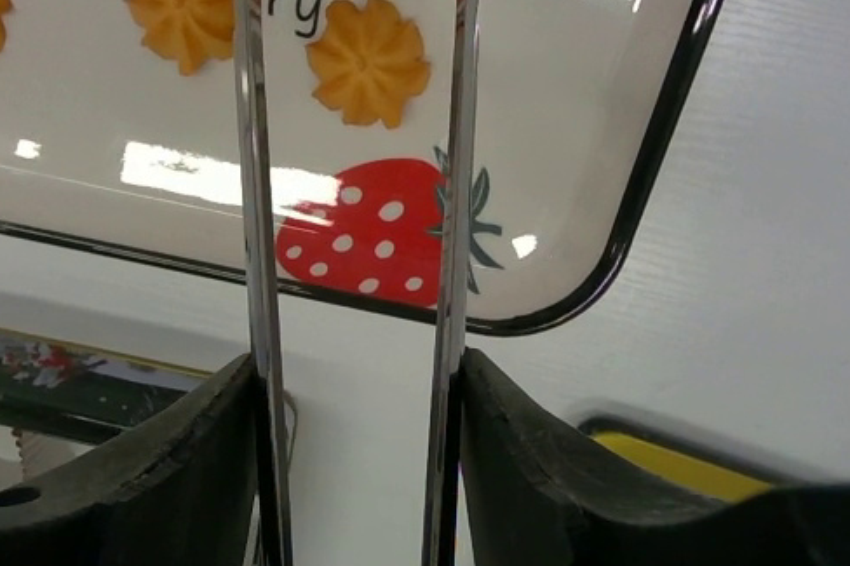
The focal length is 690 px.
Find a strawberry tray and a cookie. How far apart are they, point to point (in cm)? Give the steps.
Strawberry tray: pixel (23, 110), depth ≈ 25.8 cm
Cookie: pixel (368, 61), depth ≈ 23.9 cm
Gap in the image plane ≈ 13.1 cm
Depth gap = 25.8 - 23.9 = 1.9 cm
Total distance = √(gap in the image plane² + depth gap²) = √(13.1² + 1.9²) = 13.2 cm
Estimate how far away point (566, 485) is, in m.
0.076
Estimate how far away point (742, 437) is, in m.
0.300
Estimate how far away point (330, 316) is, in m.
0.290
